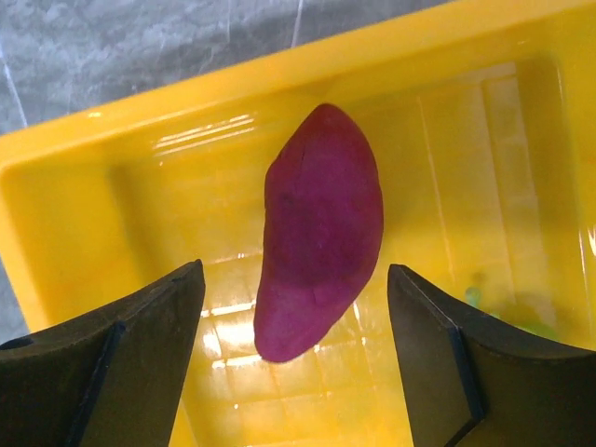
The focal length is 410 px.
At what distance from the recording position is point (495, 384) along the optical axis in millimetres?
62

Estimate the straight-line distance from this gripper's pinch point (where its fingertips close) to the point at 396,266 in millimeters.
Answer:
36

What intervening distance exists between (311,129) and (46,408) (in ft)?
0.395

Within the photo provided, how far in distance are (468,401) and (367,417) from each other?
16.1 centimetres

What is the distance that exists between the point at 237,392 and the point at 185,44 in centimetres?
18.3

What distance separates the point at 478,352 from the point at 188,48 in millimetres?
183

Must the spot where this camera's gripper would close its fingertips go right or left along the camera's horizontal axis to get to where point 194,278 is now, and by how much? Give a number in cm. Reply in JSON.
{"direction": "left", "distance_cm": 3.5}

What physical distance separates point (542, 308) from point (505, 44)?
0.407 feet

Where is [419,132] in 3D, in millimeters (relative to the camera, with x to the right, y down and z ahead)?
(55, -41, 181)

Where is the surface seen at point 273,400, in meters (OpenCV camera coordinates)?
(-0.013, 0.098, 0.223)

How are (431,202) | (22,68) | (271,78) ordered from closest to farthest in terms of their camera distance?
(271,78) < (431,202) < (22,68)

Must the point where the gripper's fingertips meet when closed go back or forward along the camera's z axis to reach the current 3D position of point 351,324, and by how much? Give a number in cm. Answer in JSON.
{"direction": "forward", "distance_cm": 5.7}

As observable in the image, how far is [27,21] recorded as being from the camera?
203mm

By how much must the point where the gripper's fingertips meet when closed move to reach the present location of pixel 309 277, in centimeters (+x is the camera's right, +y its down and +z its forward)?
(0.5, 0.3, 0.8)

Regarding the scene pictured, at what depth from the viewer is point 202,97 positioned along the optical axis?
134mm

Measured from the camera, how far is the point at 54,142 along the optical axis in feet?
0.476

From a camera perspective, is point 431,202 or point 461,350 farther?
point 431,202

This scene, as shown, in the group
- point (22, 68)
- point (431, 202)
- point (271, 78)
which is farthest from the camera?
point (22, 68)

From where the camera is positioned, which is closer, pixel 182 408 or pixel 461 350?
pixel 461 350

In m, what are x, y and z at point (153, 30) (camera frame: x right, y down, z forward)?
(-0.069, -0.092, 0.194)

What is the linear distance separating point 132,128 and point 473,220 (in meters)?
0.149

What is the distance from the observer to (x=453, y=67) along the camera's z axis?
0.159 m

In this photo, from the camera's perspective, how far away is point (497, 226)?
0.605 ft

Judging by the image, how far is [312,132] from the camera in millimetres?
154

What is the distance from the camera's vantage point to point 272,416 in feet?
0.740

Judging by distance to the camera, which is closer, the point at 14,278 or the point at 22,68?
the point at 14,278

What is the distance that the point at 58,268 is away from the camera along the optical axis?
6.72 inches
